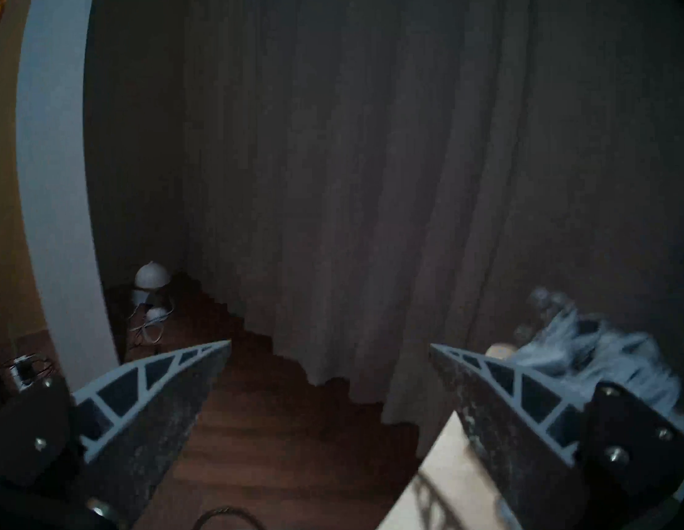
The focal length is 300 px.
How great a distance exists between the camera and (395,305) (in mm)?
984

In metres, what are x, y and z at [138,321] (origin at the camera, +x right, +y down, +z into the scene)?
(-1.065, 0.300, 1.448)

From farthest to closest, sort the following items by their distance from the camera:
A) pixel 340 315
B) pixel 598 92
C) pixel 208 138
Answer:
1. pixel 208 138
2. pixel 340 315
3. pixel 598 92

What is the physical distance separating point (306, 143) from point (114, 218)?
1341mm

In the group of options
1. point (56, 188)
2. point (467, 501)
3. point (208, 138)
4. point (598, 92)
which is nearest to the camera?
point (467, 501)

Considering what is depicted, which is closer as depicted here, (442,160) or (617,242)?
(617,242)

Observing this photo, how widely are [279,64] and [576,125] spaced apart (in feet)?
3.299

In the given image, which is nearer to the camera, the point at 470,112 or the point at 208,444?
the point at 470,112

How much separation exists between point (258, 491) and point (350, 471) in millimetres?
281

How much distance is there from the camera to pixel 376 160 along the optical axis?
928 mm

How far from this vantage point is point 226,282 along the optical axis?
165.2cm

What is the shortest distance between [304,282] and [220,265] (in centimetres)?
69.3

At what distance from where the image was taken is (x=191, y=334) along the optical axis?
1.423m

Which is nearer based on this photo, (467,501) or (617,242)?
(467,501)

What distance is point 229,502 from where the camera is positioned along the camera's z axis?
2.364ft

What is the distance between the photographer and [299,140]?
41.87 inches

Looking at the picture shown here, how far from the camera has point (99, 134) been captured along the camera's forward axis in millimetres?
1376

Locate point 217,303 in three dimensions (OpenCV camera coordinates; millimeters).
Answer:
(-741, 234, 1729)

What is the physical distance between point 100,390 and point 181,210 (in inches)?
83.71

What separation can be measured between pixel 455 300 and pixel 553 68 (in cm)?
61.2

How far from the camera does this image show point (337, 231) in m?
1.025

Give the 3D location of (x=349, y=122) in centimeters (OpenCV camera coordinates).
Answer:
(2.6, -44.7, 91.6)

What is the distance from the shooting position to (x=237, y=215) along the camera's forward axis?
1445 millimetres
